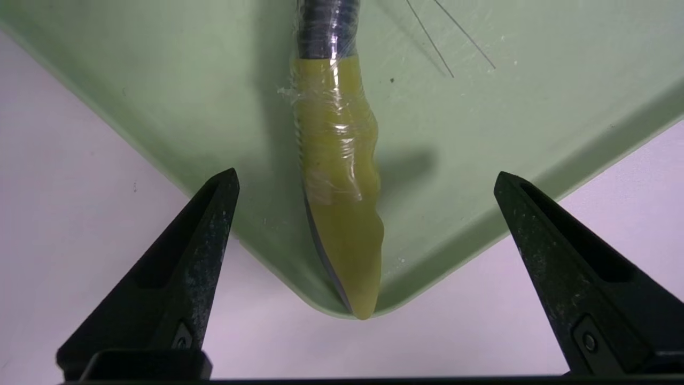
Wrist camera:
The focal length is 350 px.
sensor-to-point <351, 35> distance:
10.2 cm
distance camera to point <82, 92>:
12.2 cm
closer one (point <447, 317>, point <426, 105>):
point <426, 105>
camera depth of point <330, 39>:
9.9 cm
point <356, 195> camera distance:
12.3 cm
